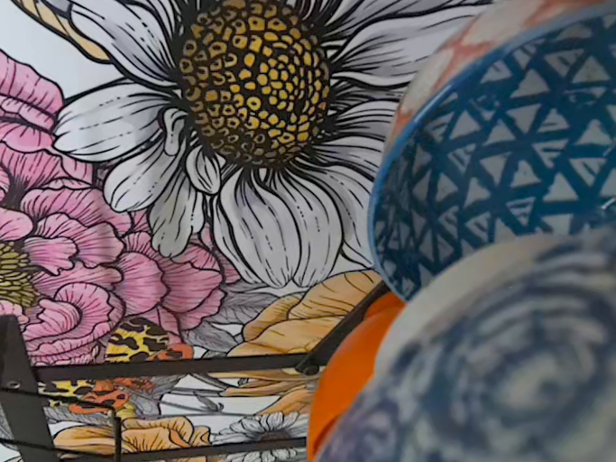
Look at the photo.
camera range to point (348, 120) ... 335 mm
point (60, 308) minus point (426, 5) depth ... 130 mm
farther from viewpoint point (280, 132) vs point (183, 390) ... point (183, 390)
